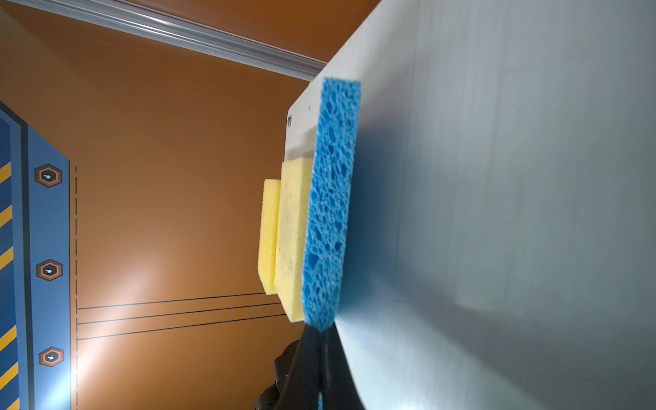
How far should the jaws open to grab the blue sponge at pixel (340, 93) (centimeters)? Close to 1.5 cm.
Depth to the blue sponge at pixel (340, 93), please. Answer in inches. Looks like 3.4 in.
